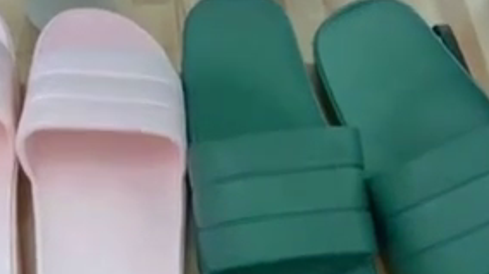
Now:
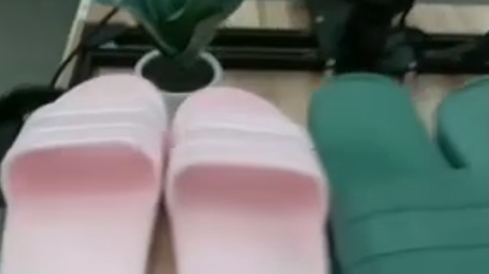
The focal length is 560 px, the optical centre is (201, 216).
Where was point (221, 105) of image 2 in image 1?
[81, 40]
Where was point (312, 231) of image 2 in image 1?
[171, 188]
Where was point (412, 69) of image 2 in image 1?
out of view
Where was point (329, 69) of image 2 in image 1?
out of view
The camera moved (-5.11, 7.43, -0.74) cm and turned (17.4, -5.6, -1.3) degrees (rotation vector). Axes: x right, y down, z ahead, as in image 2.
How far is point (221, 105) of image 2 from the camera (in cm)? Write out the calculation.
In image 1: (81, 40)
Lens distortion: small
Corrected for the turn = (81, 40) rotated by (-17.4, 5.6, 1.3) degrees = (144, 215)
Shift in y = 215 - 105 = 110 px
Pixels from centre = 215 - 216 = -1 px
Depth = (focal length · move down - pixels from centre · move ahead) / shift = (560 · 7.43 - (-1) · (-0.74)) / 110 = (4160.8 - 0.74) / 110 = 4160.06 / 110 = 37.8 cm
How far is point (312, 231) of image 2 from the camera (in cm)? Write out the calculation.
In image 1: (171, 188)
Lens distortion: small
Corrected for the turn = (171, 188) rotated by (-17.4, 5.6, 1.3) degrees = (225, 361)
Shift in y = 361 - 231 = 130 px
Pixels from centre = 361 - 216 = 145 px
Depth = (focal length · move down - pixels from centre · move ahead) / shift = (560 · 7.43 - 145 · (-0.74)) / 130 = (4160.8 - (-107.3)) / 130 = 4268.1 / 130 = 32.8 cm
